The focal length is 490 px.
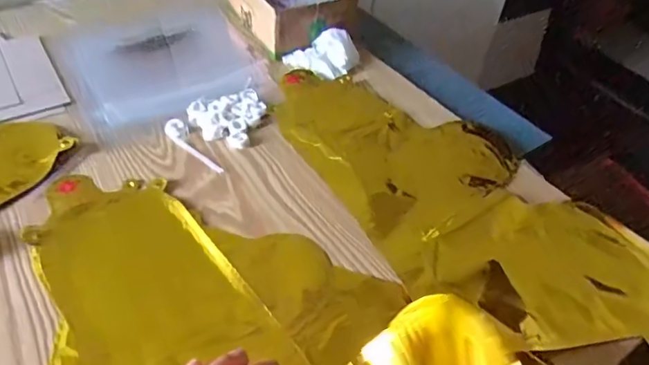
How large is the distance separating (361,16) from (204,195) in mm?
351

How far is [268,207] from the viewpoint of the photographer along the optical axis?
18.40 inches

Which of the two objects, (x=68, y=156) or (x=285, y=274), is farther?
(x=68, y=156)

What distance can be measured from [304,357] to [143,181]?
23.8 cm

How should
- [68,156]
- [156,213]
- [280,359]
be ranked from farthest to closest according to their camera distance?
[68,156] > [156,213] > [280,359]

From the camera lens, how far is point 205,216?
1.490 ft

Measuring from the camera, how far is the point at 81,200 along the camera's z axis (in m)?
0.46

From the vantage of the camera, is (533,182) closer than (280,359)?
No

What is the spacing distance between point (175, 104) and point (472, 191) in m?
0.35

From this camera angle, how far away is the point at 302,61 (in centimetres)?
64.3

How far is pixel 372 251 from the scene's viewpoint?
1.418ft

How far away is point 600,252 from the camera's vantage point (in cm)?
44.6

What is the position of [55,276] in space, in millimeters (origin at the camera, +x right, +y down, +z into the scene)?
(-216, 76, 396)

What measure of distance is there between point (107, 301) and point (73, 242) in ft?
0.23

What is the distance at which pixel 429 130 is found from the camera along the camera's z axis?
562 millimetres

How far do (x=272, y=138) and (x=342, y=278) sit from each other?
192mm

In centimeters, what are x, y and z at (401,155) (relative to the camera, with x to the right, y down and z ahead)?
(8.4, -3.0, 53.3)

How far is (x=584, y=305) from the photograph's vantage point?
1.340 ft

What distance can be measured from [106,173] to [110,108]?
0.11 m

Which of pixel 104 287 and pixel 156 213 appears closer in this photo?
pixel 104 287

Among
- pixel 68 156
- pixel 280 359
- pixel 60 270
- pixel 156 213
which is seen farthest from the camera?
pixel 68 156

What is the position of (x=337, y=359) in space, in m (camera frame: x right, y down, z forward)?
(0.009, 0.131, 0.362)

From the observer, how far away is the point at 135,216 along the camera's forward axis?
0.44 metres
